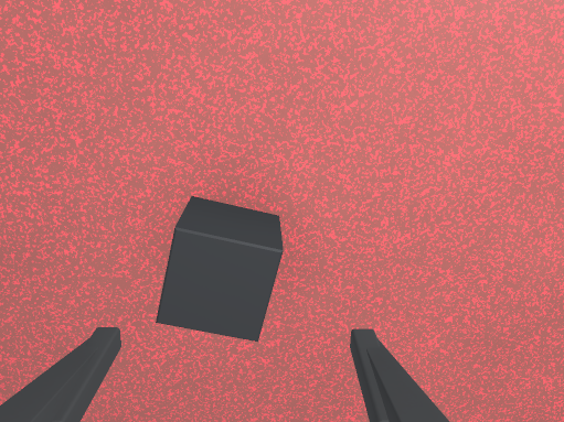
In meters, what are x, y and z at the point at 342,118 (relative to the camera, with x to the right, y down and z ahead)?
(0.036, -0.055, 0.252)

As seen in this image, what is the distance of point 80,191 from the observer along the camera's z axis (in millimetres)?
260

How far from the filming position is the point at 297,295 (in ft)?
0.948

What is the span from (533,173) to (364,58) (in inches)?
5.11

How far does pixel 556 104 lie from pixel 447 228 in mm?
98

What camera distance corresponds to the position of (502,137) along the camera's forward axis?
10.24 inches

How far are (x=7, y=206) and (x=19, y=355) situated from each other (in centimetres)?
10.4

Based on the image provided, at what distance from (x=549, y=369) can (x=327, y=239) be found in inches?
7.69

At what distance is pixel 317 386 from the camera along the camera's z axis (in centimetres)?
31.3

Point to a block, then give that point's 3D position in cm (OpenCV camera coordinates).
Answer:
(221, 269), at (-3.0, 2.9, 22.0)

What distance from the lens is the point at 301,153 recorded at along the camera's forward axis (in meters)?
0.258

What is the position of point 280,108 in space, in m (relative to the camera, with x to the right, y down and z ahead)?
(-0.001, -0.060, 0.249)

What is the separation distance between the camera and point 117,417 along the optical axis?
0.314m

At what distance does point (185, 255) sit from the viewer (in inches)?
8.53

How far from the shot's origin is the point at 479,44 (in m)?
0.242
